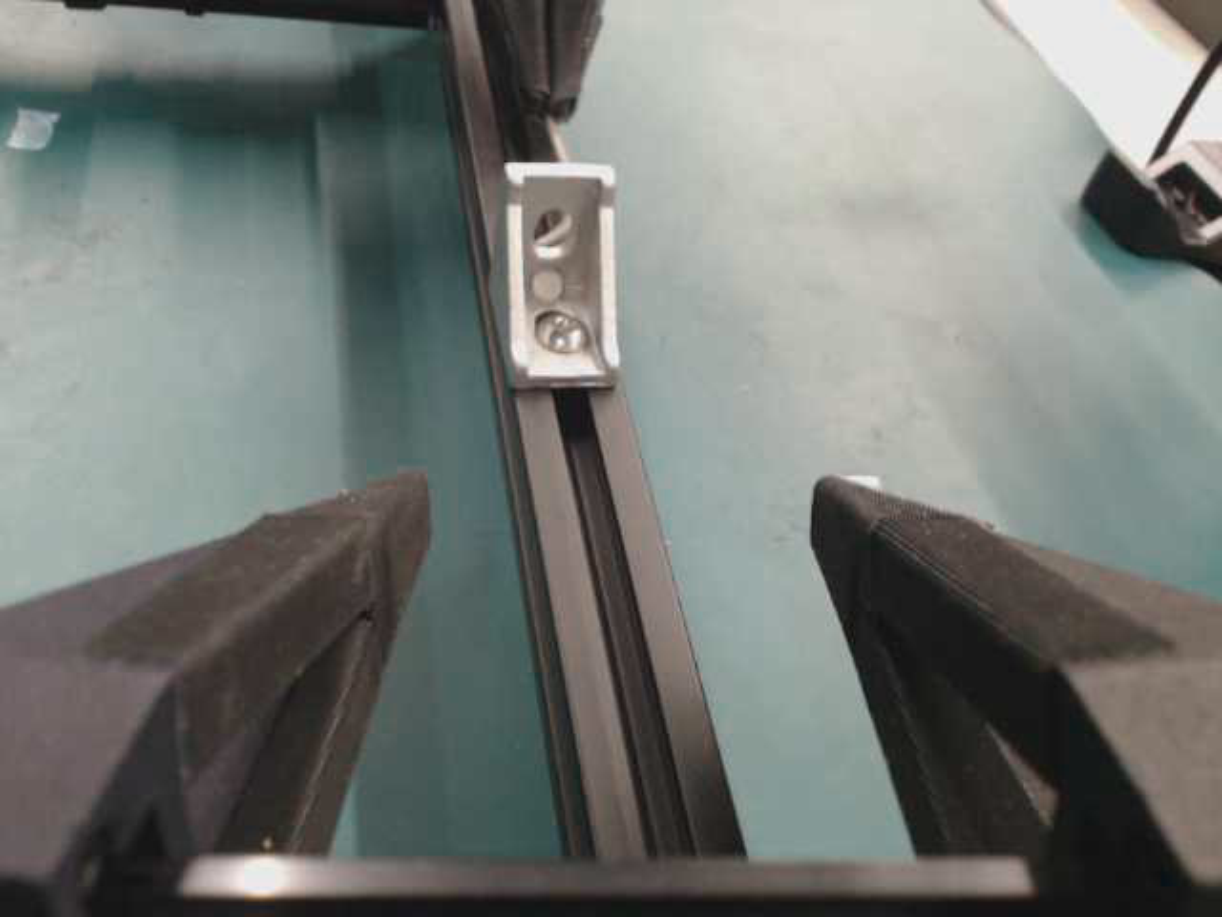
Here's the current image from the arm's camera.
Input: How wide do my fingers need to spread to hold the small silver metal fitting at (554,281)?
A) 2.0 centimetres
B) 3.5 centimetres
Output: A
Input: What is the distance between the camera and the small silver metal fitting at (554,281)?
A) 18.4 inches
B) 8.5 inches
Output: B
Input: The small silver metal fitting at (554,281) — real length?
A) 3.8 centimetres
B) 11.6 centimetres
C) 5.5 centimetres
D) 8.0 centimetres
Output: A
